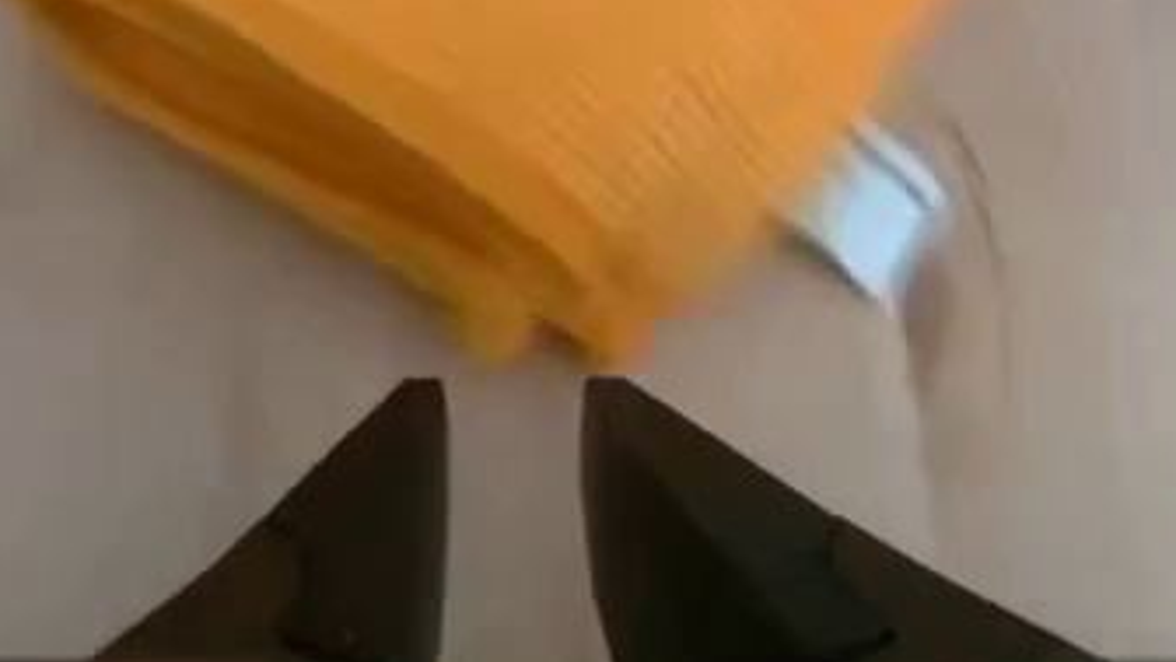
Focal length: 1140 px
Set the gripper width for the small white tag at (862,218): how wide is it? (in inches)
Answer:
~0.6 in
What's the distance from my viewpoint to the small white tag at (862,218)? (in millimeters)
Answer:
~152 mm
